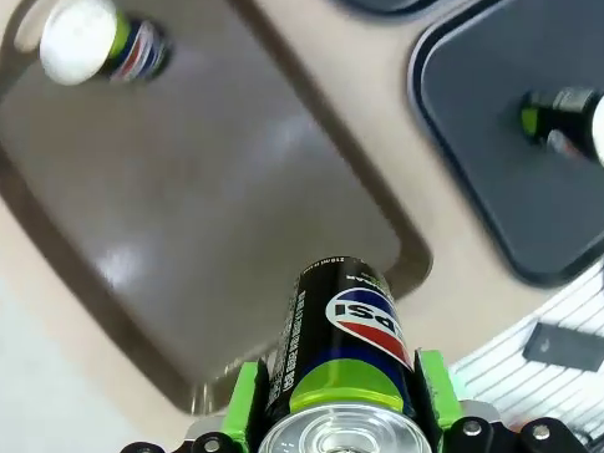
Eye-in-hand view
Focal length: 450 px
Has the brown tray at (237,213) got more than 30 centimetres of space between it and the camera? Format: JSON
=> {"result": true}
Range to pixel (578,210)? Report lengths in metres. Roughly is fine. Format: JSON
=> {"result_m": 0.37}
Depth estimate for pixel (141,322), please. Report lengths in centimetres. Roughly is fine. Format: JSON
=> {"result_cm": 42}
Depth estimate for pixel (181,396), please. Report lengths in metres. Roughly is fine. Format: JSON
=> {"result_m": 0.42}
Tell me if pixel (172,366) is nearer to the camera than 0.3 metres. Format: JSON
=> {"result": false}
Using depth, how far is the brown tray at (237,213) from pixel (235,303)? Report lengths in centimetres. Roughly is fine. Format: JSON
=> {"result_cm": 8}
